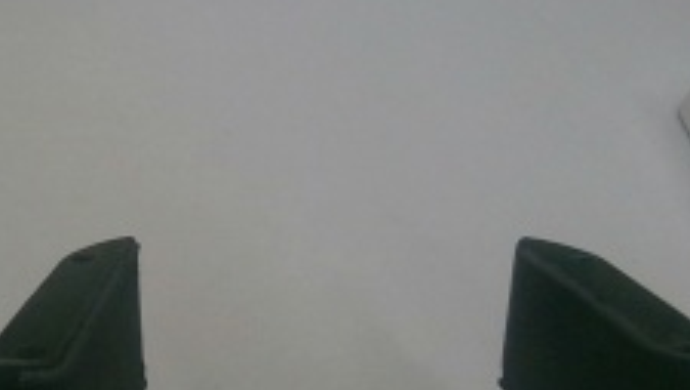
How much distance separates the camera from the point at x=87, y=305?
The camera is 7.5 centimeters from the point at x=87, y=305.

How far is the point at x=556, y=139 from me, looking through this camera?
30.3 centimeters or so.

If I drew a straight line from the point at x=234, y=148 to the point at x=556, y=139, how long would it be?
That's roughly 13.9 centimeters.

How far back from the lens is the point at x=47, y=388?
Close to 6.2 centimeters.

